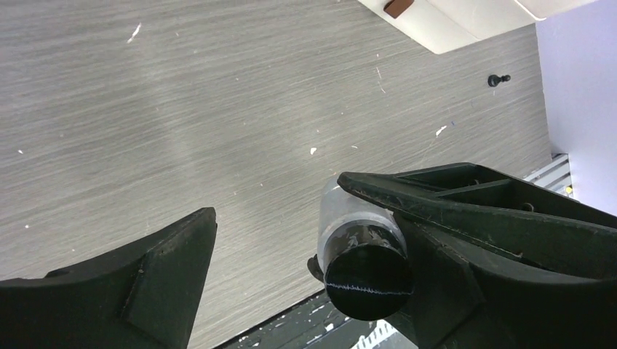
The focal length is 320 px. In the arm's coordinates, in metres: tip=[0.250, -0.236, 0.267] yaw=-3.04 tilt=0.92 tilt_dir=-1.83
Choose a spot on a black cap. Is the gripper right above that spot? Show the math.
Black cap: pixel (366, 278)
Going straight down, the gripper lands at: (303, 214)
Gap right in the image ≈ 0.000 m
Gap up in the image ≈ -0.014 m
Image right, in the arm's axes = (cos(yaw), sin(yaw)) = (cos(-3.04), sin(-3.04)) = (-0.995, -0.101)
Image up, in the arm's axes = (-sin(yaw), cos(yaw)) = (0.101, -0.995)
Move = gap right × image right + gap up × image up = 0.000 × (-0.995, -0.101) + (-0.014) × (0.101, -0.995) = (-0.001, 0.014) m
New position = tip + move = (0.250, -0.236) + (-0.001, 0.014) = (0.249, -0.222) m
Distance to move = √((-0.001)² + 0.014²) = 0.014 m
Lined up (within 0.02 m)? 0.014 < 0.02, so yes
